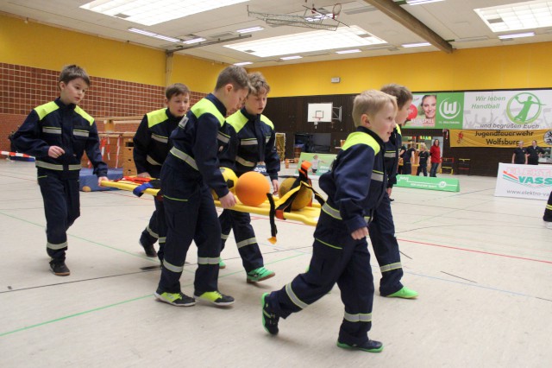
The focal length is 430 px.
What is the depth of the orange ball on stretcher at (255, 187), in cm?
347.1
